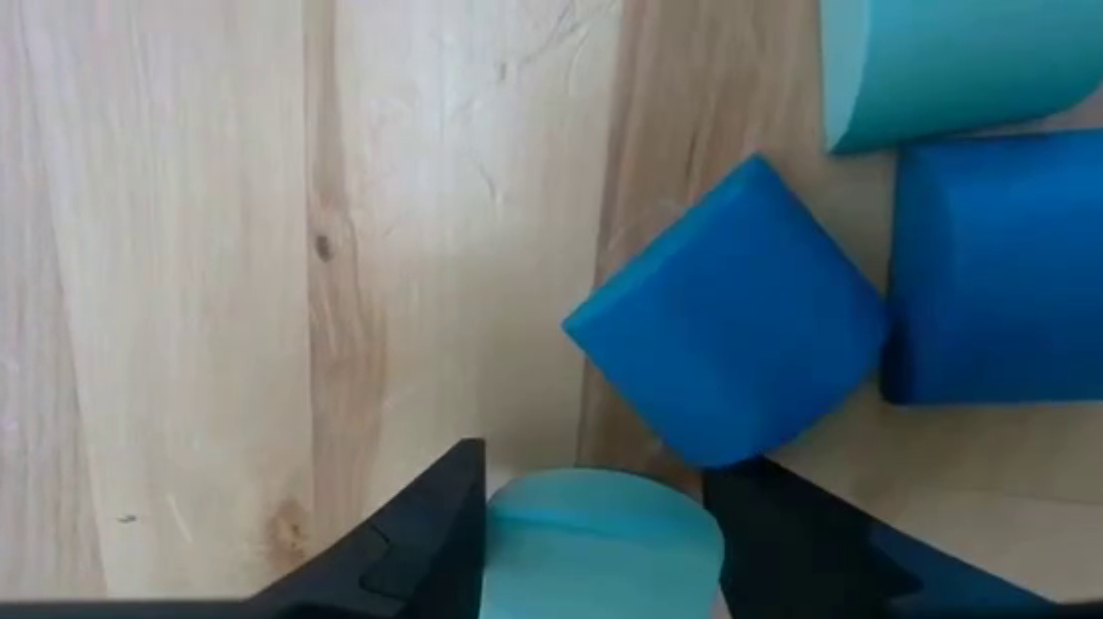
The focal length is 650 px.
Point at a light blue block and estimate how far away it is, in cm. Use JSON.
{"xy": [596, 578], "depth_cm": 9.5}
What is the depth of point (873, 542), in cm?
6.9
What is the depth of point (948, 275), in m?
0.080
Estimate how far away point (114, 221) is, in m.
0.108
